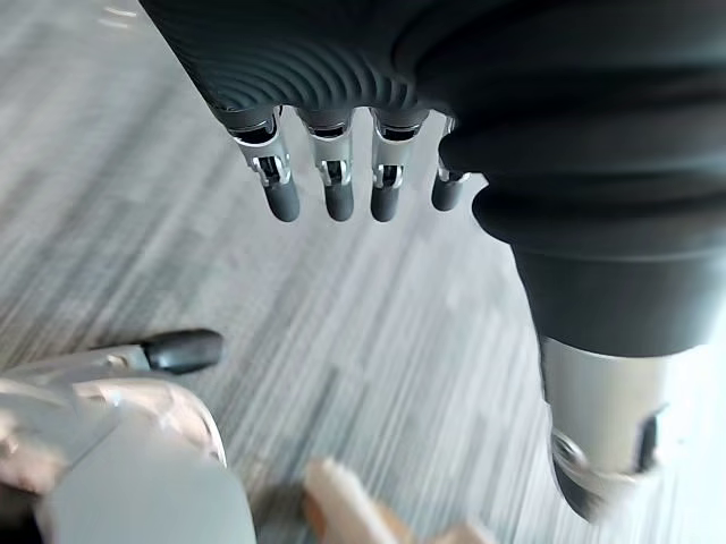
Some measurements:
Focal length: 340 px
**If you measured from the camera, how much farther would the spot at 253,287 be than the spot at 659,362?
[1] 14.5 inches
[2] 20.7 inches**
[2] 20.7 inches

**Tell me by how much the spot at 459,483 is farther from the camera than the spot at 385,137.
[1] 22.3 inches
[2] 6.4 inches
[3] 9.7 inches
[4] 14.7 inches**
[1] 22.3 inches

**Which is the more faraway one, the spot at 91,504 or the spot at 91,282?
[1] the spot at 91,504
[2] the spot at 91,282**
[2] the spot at 91,282

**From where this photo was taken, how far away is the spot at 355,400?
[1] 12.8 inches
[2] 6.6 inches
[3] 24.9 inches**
[3] 24.9 inches

